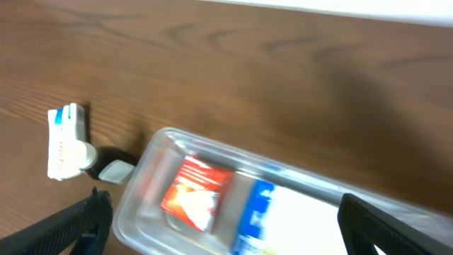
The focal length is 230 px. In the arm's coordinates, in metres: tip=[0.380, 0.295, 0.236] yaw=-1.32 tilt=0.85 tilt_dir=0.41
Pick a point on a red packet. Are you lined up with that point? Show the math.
Red packet: pixel (197, 188)
Spot straight below the gripper: (253, 221)
Gap right in the picture ≈ -0.071 m
Gap up in the picture ≈ 0.039 m
Picture right, in the arm's axes = (cos(yaw), sin(yaw)) = (cos(-1.32), sin(-1.32)) = (0.248, -0.969)
Picture up, in the arm's axes = (-sin(yaw), cos(yaw)) = (0.969, 0.248)
Move = gap right * picture right + gap up * picture up = -0.071 * (0.248, -0.969) + 0.039 * (0.969, 0.248) = (0.020, 0.078) m
Target = tip + move = (0.380, 0.295) + (0.020, 0.078) = (0.400, 0.373) m
Length of the move = sqrt(0.020^2 + 0.078^2) = 0.081 m
Lined up (within 0.02 m)? 0.081 >= 0.02, so no
